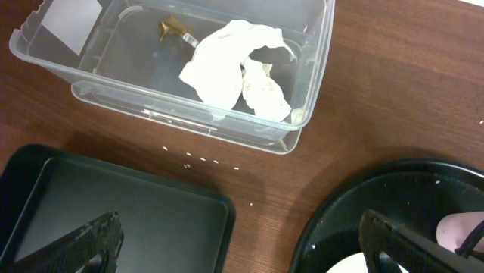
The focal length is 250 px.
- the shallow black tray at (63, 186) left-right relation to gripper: left
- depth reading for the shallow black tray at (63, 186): 317mm
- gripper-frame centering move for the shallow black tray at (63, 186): 233mm to the left and 125mm down
